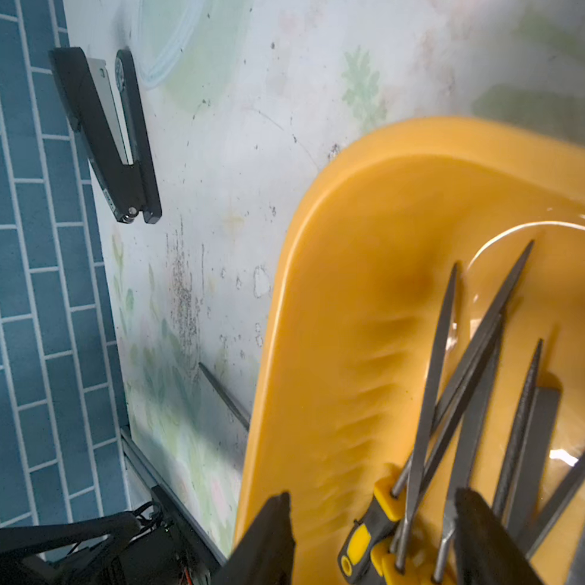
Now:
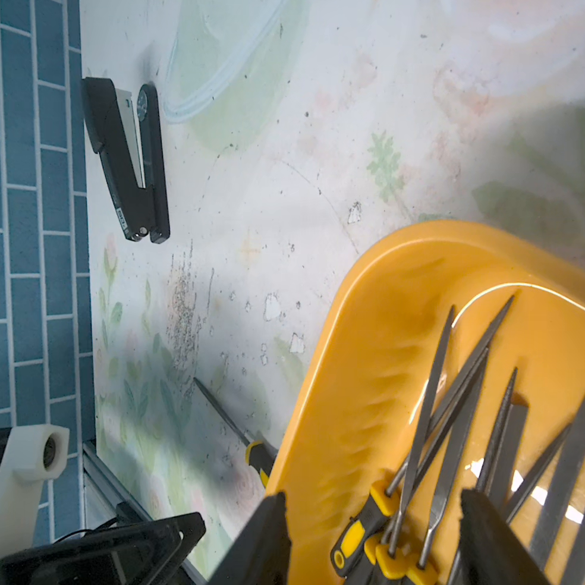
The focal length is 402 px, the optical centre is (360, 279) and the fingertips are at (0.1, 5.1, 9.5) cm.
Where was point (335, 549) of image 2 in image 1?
[342, 554]
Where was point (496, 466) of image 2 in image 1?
[520, 466]
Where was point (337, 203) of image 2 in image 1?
[314, 149]
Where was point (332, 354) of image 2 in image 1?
[289, 331]
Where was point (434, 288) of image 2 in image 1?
[427, 239]
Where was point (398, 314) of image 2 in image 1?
[382, 277]
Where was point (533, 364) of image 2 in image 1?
[565, 334]
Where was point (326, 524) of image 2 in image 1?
[331, 525]
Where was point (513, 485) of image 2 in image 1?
[545, 490]
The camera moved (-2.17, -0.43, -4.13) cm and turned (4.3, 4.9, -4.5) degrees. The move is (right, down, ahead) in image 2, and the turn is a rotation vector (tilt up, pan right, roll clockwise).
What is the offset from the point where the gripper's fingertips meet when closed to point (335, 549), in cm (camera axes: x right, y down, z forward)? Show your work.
In image 1: (342, 554)
Lens distortion: small
Corrected for the turn = (342, 554) rotated by (-4.3, -4.9, 4.5) degrees = (281, 600)
Disparity in x = 281 − 335 = -54 px
Pixels from centre = 281 − 360 = -79 px
Depth = (focal length × move right − pixels from centre × move ahead) / disparity = (402 × (-2.17) − (-79) × (-4.13)) / (-54) = (-872.34 − 326.27) / (-54) = -1198.61 / (-54) = 22.2 cm
Right of the camera ≈ -1.4 cm
Down from the camera ≈ 13.9 cm
From the fingertips = (right, down, depth) − fingertips = (-1.4, 13.9, 22.2) − (0.1, 5.1, 9.5) = (-1.5, 8.8, 12.7) cm
Between the fingers? no
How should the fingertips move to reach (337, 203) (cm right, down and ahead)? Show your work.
In image 1: (314, 149)
Lens distortion: small
Corrected for the turn = (314, 149) rotated by (-4.3, -4.9, 4.5) degrees = (289, 176)
Disparity in x = 289 − 337 = -48 px
Pixels from centre = 289 − 360 = -71 px
Depth = (focal length × move right − pixels from centre × move ahead) / disparity = (402 × (-2.17) − (-71) × (-4.13)) / (-48) = (-872.34 − 293.23) / (-48) = -1165.57 / (-48) = 24.3 cm
Right of the camera ≈ -1.4 cm
Down from the camera ≈ -4.3 cm
From the fingertips = (right, down, depth) − fingertips = (-1.4, -4.3, 24.3) − (0.1, 5.1, 9.5) = (-1.5, -9.4, 14.8) cm
Between the fingers? no
